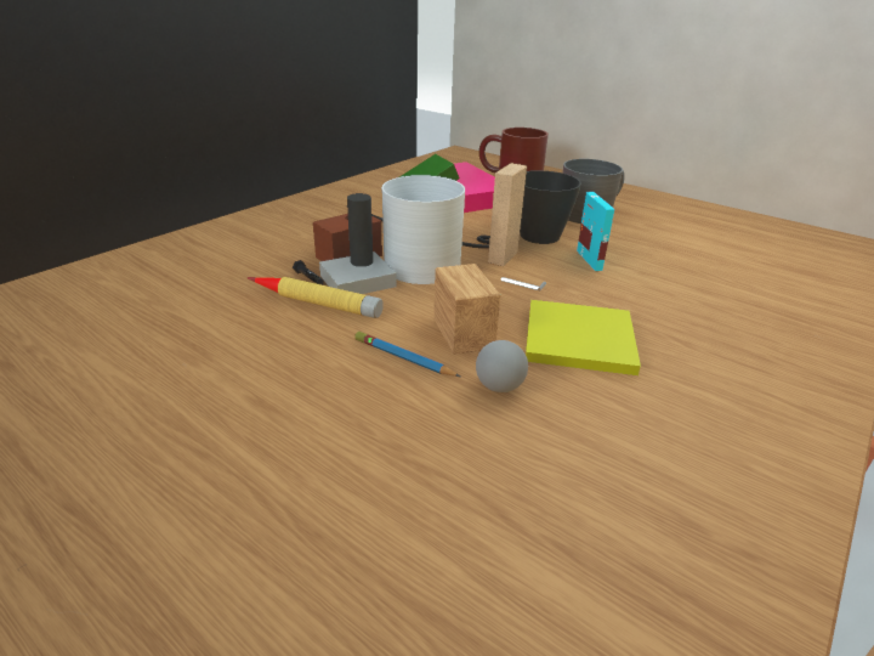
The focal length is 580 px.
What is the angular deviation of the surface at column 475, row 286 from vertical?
90 degrees

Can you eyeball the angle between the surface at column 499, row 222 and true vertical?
0 degrees

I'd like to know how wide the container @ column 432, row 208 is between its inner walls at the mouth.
8 centimeters

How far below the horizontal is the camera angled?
32 degrees

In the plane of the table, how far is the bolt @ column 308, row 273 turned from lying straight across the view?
50 degrees

